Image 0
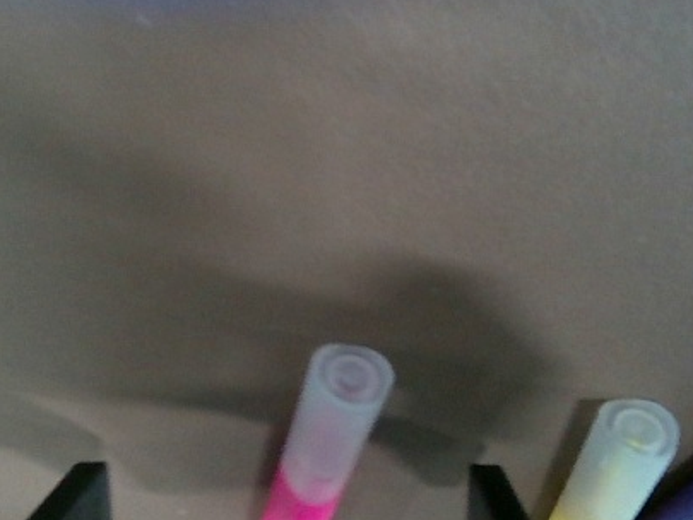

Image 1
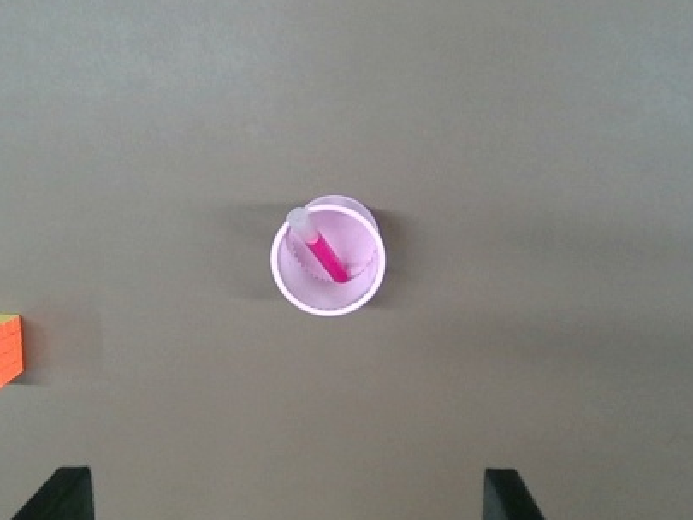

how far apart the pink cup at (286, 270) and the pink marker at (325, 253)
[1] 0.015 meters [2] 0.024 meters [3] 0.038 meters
[3]
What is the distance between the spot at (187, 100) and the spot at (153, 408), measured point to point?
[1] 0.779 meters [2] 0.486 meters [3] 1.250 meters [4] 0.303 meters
[4]
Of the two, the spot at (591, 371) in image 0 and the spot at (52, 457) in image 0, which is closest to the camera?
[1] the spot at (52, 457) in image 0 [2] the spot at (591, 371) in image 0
[2]
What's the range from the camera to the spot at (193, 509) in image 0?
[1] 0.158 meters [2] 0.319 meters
[1]
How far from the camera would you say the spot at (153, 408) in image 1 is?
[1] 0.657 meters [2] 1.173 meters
[1]
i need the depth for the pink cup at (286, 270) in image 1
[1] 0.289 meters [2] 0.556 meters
[2]
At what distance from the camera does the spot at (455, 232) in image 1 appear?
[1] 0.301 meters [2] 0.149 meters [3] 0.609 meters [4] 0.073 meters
[3]
